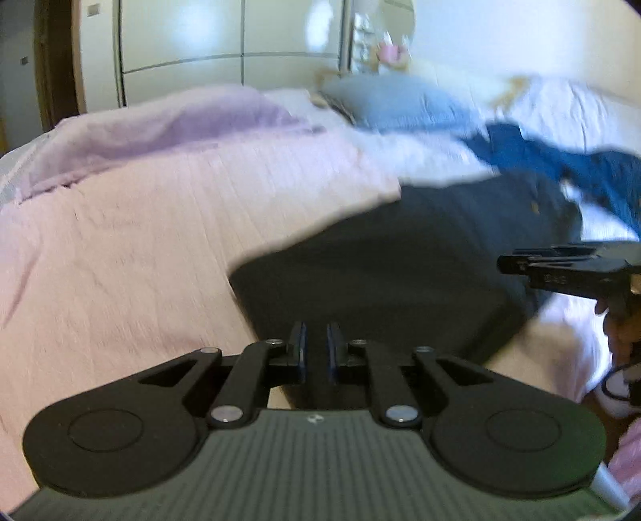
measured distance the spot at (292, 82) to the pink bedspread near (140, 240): 203.8 cm
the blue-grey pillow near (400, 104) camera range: 74.6 cm
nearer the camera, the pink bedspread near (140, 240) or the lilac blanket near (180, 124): the pink bedspread
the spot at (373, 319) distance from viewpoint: 21.4 cm
